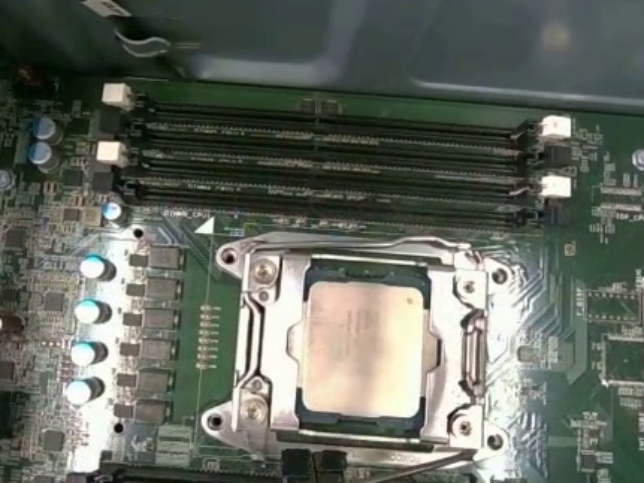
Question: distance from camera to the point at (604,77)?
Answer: 0.202 m

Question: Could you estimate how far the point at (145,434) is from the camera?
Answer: 0.192 m

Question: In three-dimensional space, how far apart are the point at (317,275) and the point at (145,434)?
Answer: 0.078 m

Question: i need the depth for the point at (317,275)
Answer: 0.201 m

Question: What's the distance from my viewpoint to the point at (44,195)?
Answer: 0.201 m

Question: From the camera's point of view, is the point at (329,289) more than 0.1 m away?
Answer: Yes

